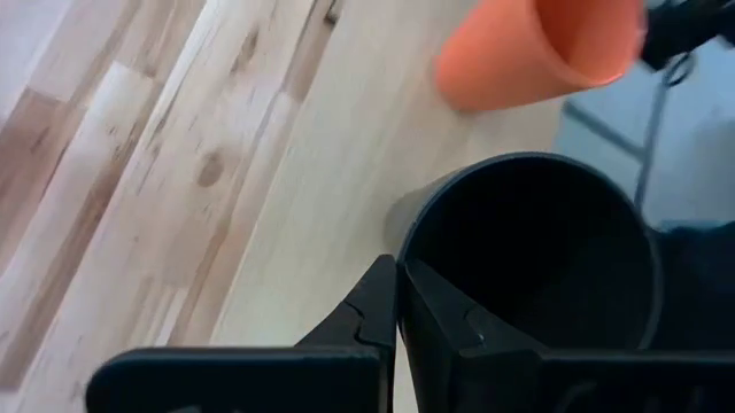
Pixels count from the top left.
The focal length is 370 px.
Which one is farther, camera-wise: the spot at x=575, y=34 or the spot at x=644, y=117?
The spot at x=644, y=117
For this image, determine the depth of the spot at x=206, y=77. [inches]
13.7 inches
9 inches — is the spot at x=147, y=141 closer than that to the camera?
No
Checking: how far is the spot at x=361, y=45 from my camera right now, in inches?
9.7 inches
In this image, is the spot at x=696, y=205 over 130 inches away from the camera?
No
how far is the spot at x=575, y=34 from the spot at x=696, y=205 in real life
[inches]
85.8 inches
